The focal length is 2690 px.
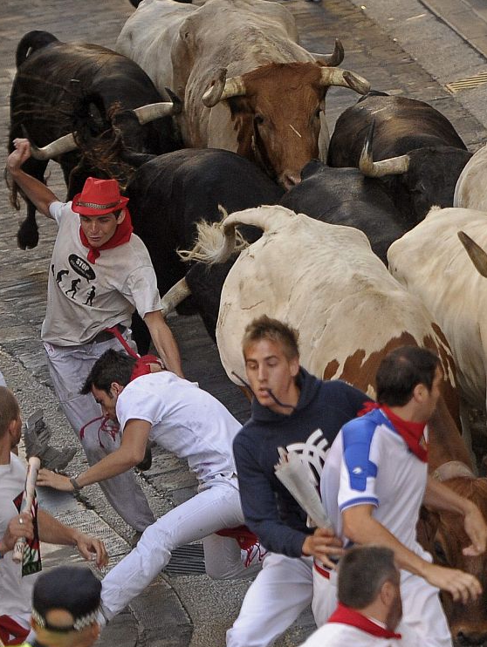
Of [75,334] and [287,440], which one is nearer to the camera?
[287,440]

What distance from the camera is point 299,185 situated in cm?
1833

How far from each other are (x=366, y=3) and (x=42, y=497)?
19672 mm

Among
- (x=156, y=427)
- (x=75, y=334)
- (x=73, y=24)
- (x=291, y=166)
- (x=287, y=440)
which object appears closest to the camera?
(x=287, y=440)

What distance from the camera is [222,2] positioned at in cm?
2385

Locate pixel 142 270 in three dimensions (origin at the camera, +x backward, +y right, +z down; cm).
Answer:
(-1538, -58, -30)

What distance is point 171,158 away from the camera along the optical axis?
1938 centimetres

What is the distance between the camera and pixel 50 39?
26.0m

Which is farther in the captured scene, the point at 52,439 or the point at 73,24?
the point at 73,24

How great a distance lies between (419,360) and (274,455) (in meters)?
0.90

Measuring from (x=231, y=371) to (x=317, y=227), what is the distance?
96 centimetres

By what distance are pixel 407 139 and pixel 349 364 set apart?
7490 millimetres

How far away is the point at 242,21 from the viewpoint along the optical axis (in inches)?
907

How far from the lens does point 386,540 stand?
9030 mm

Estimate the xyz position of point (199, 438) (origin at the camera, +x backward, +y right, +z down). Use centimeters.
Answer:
(-1277, -21, 54)

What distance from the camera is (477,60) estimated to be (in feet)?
101

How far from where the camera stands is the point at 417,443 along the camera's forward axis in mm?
9523

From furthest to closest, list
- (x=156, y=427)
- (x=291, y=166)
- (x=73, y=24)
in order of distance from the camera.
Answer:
(x=73, y=24), (x=291, y=166), (x=156, y=427)

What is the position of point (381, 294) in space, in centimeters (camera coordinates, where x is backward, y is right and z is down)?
(-1336, 69, -15)

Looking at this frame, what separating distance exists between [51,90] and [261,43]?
2.42 meters

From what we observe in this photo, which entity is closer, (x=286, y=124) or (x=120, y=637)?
(x=120, y=637)

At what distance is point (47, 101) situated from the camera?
77.5 ft

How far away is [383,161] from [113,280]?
3.79 meters
